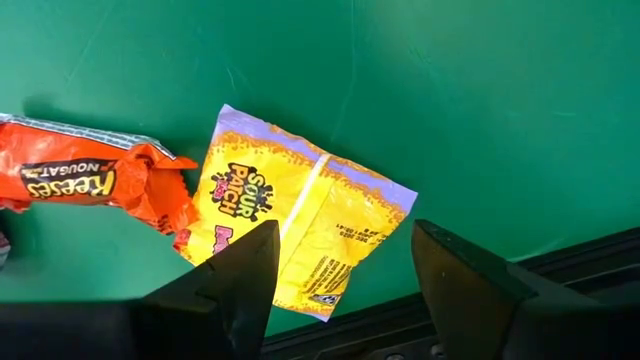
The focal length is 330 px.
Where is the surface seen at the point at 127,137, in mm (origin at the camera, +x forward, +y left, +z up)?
(114, 68, 14)

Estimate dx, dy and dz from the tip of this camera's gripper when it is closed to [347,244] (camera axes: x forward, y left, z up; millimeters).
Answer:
(20, -1, -8)

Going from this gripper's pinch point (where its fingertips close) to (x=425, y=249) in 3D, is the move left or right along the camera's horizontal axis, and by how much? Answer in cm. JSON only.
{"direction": "right", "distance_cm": 2.1}

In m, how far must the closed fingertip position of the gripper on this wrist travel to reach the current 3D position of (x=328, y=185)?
0.021

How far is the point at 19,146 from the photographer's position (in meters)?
0.107

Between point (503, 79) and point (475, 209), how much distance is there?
51mm

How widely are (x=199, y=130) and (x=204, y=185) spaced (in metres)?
0.020

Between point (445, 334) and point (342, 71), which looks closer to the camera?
point (445, 334)

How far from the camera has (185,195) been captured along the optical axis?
0.408 ft

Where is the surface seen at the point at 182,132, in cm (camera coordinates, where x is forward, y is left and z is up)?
(11.9, 5.0, 1.7)

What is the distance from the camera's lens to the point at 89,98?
0.371 feet

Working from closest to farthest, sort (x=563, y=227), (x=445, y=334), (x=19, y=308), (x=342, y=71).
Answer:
(x=19, y=308)
(x=445, y=334)
(x=342, y=71)
(x=563, y=227)

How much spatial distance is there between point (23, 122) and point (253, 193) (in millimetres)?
82

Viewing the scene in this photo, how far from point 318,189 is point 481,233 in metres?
0.073

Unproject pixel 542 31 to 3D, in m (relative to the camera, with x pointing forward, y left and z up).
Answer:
(0.101, -0.070, 0.046)

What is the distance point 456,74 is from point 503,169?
0.140 ft

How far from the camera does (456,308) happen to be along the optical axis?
81mm

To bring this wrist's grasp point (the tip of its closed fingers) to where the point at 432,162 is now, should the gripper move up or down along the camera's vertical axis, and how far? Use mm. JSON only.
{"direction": "up", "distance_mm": 24}

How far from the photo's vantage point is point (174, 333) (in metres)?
0.039

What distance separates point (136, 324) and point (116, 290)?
151mm

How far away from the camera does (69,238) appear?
142mm

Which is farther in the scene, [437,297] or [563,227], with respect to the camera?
[563,227]

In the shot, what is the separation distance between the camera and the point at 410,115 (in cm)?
11.4

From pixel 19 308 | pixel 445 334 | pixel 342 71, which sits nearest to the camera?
pixel 19 308

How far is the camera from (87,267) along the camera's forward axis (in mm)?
150

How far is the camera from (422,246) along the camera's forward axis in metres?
0.100

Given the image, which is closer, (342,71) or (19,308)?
(19,308)
